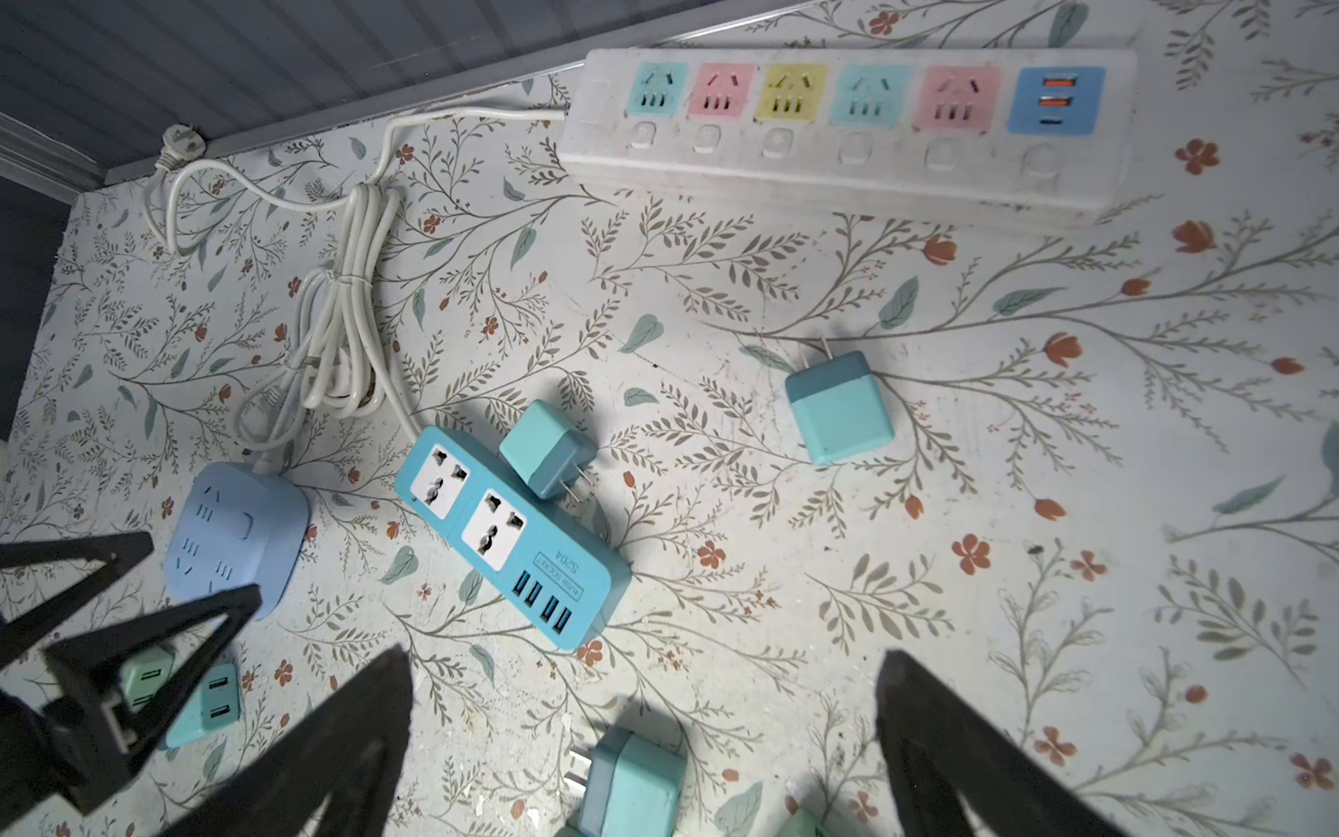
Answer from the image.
> If things can only be pushed rightward in the camera's view, which of the blue power strip near (555, 570) or the white power strip near (983, 137) should be pushed to widen the gap between them?
The white power strip
> Does dragging the white power strip near (983, 137) leftward take it away from the middle of the image?
No
> Taking x as the pixel column, increasing rightward, which object would argmax over x return: the blue power strip near (555, 570) or the teal plug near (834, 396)?
The teal plug
> Suppose a drawer is sized exactly for the teal plug. Could the white power strip near (983, 137) go in it?
No
> Would a sleeve tailored to the white power strip near (983, 137) be too loose on the teal plug?
Yes
